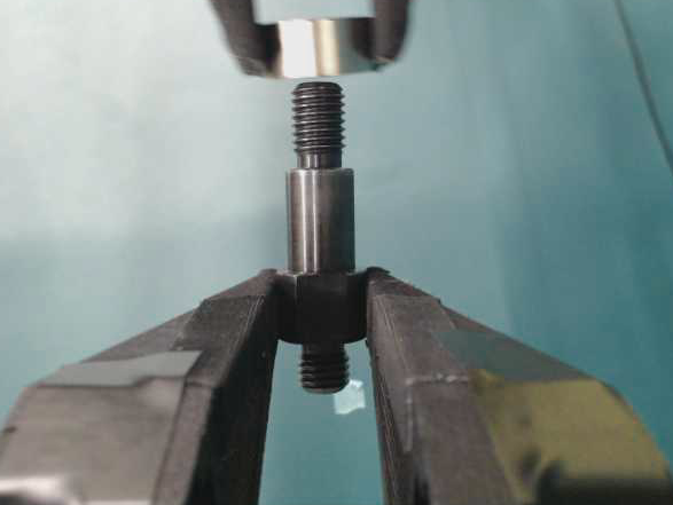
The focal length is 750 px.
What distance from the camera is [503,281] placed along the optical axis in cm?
30.5

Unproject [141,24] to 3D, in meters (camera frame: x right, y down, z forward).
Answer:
(-0.104, -0.121, 0.399)

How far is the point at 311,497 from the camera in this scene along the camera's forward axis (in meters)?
0.273

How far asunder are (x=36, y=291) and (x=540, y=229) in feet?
0.722

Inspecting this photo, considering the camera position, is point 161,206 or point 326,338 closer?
point 326,338

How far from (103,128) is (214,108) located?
0.056 meters

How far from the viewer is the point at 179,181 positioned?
0.347m

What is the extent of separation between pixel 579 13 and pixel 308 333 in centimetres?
27.6

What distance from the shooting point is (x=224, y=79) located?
1.221ft

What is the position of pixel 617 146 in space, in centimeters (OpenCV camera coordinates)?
(12.3, -4.7, 32.7)

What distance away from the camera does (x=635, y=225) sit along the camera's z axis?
310 mm

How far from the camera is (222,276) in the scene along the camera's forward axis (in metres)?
0.321

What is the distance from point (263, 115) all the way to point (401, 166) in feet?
0.242

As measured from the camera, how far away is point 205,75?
0.376 metres

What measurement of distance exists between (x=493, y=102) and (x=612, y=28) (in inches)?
2.76

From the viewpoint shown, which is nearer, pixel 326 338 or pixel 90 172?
pixel 326 338

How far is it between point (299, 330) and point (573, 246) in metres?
0.187

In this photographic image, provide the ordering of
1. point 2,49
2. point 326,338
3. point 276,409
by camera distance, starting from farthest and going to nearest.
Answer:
point 2,49 > point 276,409 > point 326,338

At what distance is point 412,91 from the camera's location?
354mm

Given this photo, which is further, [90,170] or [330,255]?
[90,170]

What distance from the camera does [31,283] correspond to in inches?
12.98

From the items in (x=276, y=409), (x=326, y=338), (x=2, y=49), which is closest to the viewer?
(x=326, y=338)

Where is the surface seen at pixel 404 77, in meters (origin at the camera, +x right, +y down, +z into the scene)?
(0.032, -0.084, 0.359)
